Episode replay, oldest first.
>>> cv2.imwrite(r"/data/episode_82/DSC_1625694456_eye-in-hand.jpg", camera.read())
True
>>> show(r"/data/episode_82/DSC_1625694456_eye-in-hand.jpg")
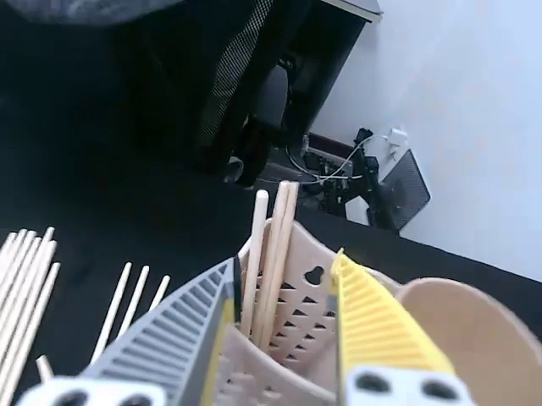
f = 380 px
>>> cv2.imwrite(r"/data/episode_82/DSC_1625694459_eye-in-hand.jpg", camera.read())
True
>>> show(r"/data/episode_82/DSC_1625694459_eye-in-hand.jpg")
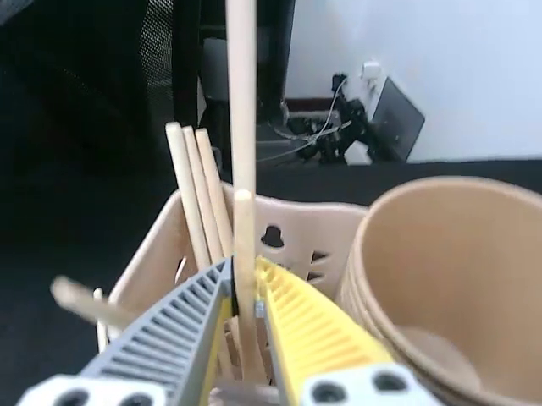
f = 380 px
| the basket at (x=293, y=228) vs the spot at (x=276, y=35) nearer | The basket at (x=293, y=228) |
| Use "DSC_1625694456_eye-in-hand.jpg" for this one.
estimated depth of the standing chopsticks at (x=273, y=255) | 20.4 cm |
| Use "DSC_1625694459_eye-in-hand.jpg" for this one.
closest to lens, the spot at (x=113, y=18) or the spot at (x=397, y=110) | The spot at (x=113, y=18) |
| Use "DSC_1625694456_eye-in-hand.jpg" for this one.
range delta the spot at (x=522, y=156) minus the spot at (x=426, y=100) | -40.1 cm |
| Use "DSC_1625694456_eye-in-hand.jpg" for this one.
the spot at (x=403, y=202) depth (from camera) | 127.9 cm |
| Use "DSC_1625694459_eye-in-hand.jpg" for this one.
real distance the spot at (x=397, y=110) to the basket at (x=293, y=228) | 114.3 cm |
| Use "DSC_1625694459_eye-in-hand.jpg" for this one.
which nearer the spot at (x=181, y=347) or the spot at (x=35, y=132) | The spot at (x=181, y=347) |
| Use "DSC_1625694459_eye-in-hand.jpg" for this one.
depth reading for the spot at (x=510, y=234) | 14.1 cm |
